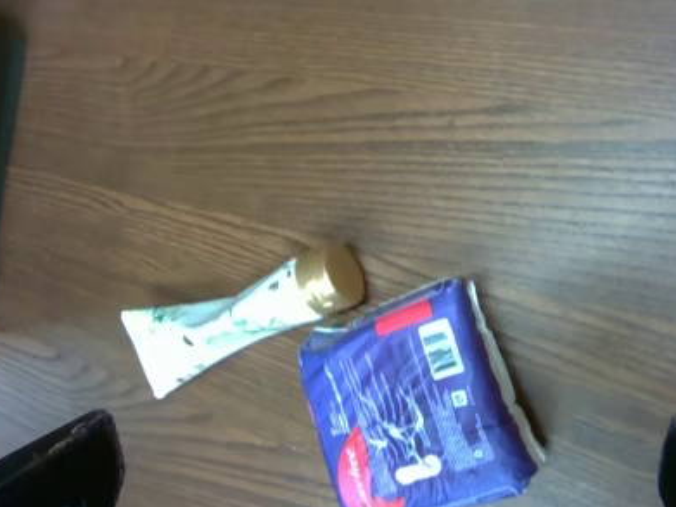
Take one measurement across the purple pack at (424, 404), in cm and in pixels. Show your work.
True size ≈ 12.6 cm
Endpoints: (320, 438), (509, 378)
Apparent size = √((509 − 320)² + (438 − 378)²) = 198 px
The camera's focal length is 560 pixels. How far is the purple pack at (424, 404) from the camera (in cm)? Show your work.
Depth = focal length × true size ÷ apparent size = 560 × 12.6 ÷ 198 = 35.6 cm
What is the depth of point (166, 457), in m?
0.48
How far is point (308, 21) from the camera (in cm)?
44.6
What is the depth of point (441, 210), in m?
0.40
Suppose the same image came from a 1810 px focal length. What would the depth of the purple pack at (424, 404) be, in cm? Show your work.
Depth = focal length × true size ÷ apparent size = 1810 × 12.6 ÷ 198 = 115.2 cm
